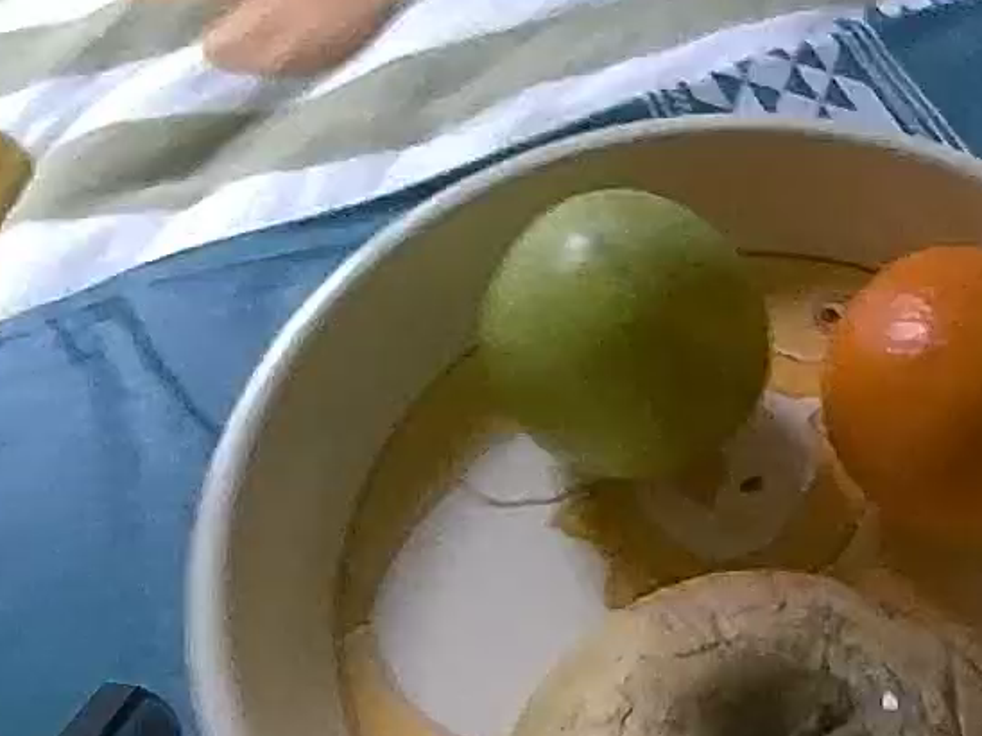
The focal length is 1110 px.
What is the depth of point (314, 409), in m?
0.20
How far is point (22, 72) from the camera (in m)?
0.60
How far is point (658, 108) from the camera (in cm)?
28.9
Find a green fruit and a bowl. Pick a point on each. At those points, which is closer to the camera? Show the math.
Green fruit: at (626, 333), depth ~ 18.7 cm
Bowl: at (387, 326), depth ~ 21.7 cm
Depths: 18.7 < 21.7
Closer to the camera: green fruit
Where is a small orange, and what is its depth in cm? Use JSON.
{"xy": [975, 391], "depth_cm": 17.6}
